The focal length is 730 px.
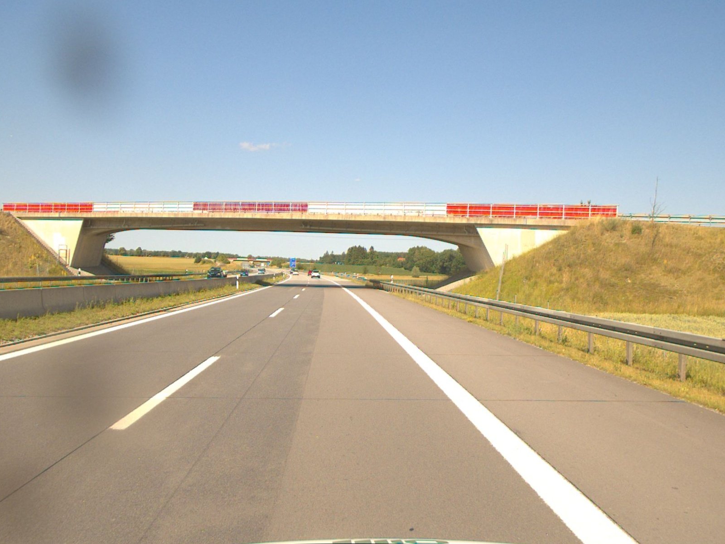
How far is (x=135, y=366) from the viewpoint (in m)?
11.8

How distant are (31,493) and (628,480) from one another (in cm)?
433

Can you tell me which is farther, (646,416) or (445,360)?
(445,360)

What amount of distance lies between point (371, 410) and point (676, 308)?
39125 mm

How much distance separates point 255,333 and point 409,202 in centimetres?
4517

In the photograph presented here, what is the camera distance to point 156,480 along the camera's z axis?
5.43 metres

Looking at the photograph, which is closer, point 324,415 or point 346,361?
point 324,415

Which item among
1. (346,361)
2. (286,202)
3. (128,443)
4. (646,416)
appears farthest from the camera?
(286,202)

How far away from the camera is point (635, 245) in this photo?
1953 inches

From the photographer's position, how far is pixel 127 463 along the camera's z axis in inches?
229

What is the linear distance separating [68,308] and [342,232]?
52.3 m

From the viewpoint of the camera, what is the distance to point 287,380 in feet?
34.0

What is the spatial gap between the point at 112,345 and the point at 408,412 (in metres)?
8.87

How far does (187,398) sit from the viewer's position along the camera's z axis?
8.80 metres

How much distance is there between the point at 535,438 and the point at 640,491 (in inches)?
63.8

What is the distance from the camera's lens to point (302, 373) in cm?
1109

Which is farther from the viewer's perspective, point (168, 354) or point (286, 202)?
point (286, 202)

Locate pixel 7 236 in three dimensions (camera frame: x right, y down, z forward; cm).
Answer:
(-3885, -369, 7940)

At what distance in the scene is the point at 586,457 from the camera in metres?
6.18

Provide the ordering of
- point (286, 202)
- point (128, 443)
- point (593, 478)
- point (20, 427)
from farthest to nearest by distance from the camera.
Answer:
point (286, 202)
point (20, 427)
point (128, 443)
point (593, 478)

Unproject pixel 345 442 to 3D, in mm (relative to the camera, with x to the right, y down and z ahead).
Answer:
(-154, 1471, 6625)

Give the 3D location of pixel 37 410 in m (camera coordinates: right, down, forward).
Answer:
(-3.53, 1.44, 7.90)

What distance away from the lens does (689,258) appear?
1875 inches
